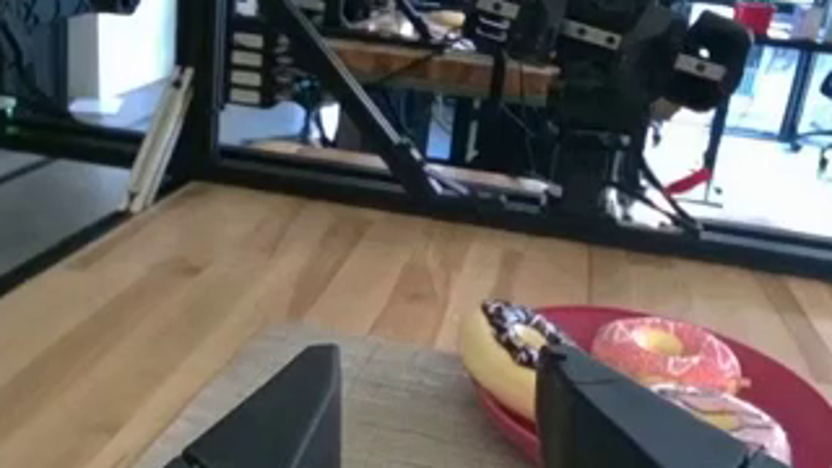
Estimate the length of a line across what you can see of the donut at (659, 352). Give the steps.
Physical span ≈ 7.9 cm
Opposite edges: (593, 347), (733, 357)
Span in the image = √((733 - 593)² + (357 - 347)²) = 140 px
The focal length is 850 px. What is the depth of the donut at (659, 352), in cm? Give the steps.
Distance = focal length · physical span / span in the image = 850 · 7.9 / 140 = 48.0 cm
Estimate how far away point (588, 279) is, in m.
0.670
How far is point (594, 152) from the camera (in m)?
0.740
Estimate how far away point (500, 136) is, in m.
1.750
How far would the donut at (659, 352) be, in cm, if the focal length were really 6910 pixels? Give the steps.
Distance = focal length · physical span / span in the image = 6910 · 7.9 / 140 = 389.9 cm
